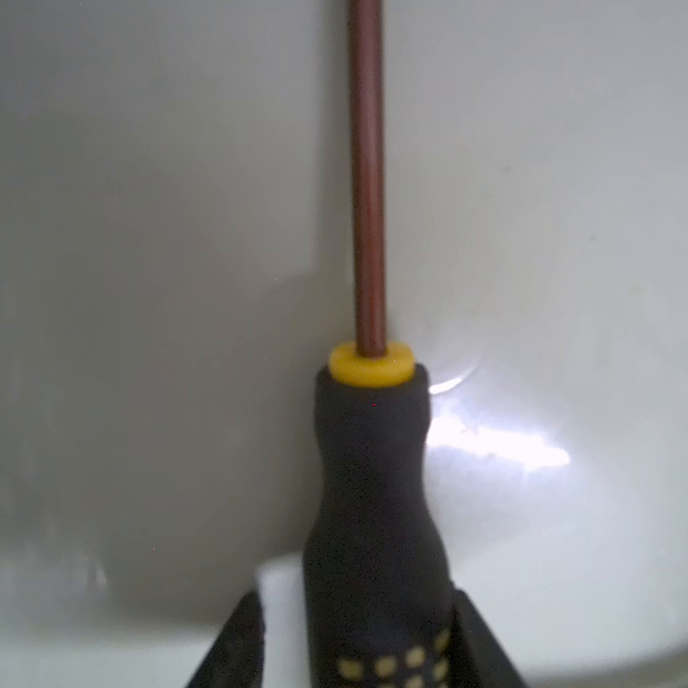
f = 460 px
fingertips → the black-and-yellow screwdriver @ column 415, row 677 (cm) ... 2.1
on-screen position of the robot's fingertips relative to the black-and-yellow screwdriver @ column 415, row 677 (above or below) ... above
